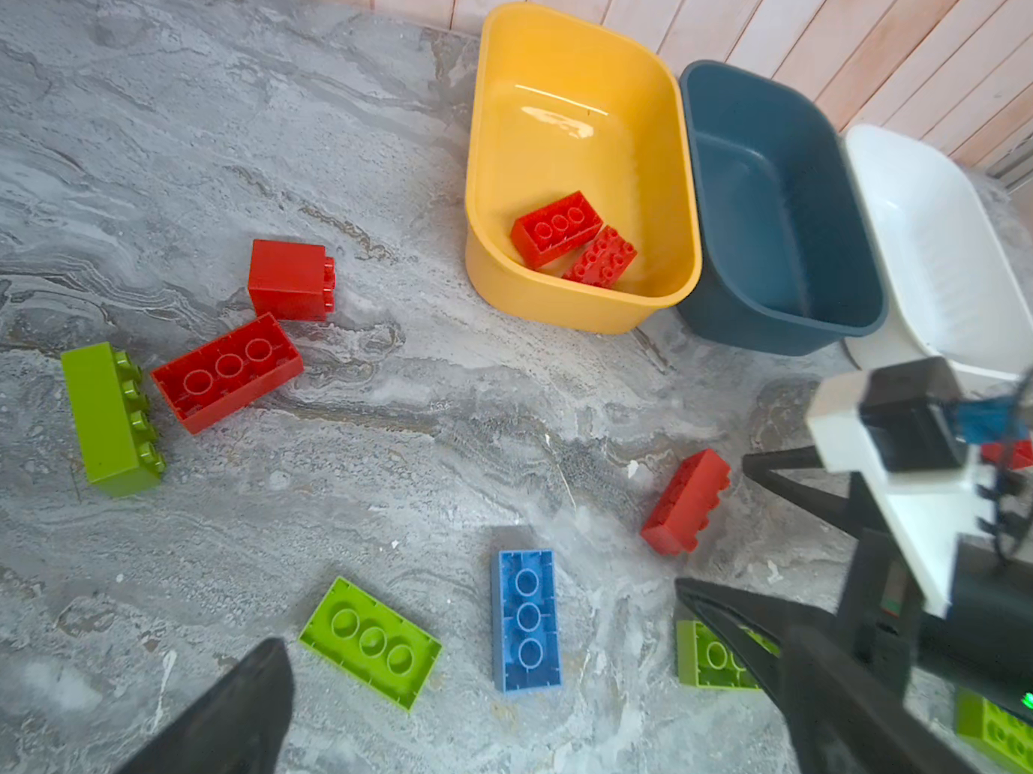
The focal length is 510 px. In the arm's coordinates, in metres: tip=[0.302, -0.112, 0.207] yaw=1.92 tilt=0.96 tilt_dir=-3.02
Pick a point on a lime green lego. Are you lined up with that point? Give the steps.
Lime green lego: pixel (123, 457)
Spot straight below the gripper: (429, 642)
Error right in the image ≈ -0.146 m
Error up in the image ≈ 0.071 m
Image right, in the arm's axes = (cos(yaw), sin(yaw)) = (cos(1.92), sin(1.92)) = (-0.342, 0.940)
Image up, in the arm's axes = (-sin(yaw), cos(yaw)) = (-0.940, -0.342)
Move = error right × image right + error up × image up = -0.146 × (-0.342, 0.940) + 0.071 × (-0.940, -0.342) = (-0.017, -0.162) m
New position = tip + move = (0.302, -0.112) + (-0.017, -0.162) = (0.285, -0.274) m
Distance to move = √((-0.017)² + (-0.162)²) = 0.163 m
Lined up (within 0.02 m)? 0.163 ≥ 0.02, so no
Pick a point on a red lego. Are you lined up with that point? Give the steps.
Red lego: pixel (228, 373)
Spot straight below the gripper: (429, 642)
Error right in the image ≈ -0.119 m
Error up in the image ≈ 0.123 m
Image right, in the arm's axes = (cos(yaw), sin(yaw)) = (cos(1.92), sin(1.92)) = (-0.342, 0.940)
Image up, in the arm's axes = (-sin(yaw), cos(yaw)) = (-0.940, -0.342)
Move = error right × image right + error up × image up = -0.119 × (-0.342, 0.940) + 0.123 × (-0.940, -0.342) = (-0.075, -0.154) m
New position = tip + move = (0.302, -0.112) + (-0.075, -0.154) = (0.227, -0.266) m
Distance to move = √((-0.075)² + (-0.154)²) = 0.171 m
Lined up (within 0.02 m)? 0.171 ≥ 0.02, so no
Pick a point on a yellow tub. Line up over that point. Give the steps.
Yellow tub: pixel (578, 123)
Spot straight below the gripper: (429, 642)
Error right in the image ≈ 0.096 m
Error up in the image ≈ 0.384 m
Image right, in the arm's axes = (cos(yaw), sin(yaw)) = (cos(1.92), sin(1.92)) = (-0.342, 0.940)
Image up, in the arm's axes = (-sin(yaw), cos(yaw)) = (-0.940, -0.342)
Move = error right × image right + error up × image up = 0.096 × (-0.342, 0.940) + 0.384 × (-0.940, -0.342) = (-0.394, -0.041) m
New position = tip + move = (0.302, -0.112) + (-0.394, -0.041) = (-0.092, -0.153) m
Distance to move = √((-0.394)² + (-0.041)²) = 0.396 m
Lined up to begin with (within 0.02 m)? 0.396 ≥ 0.02, so no
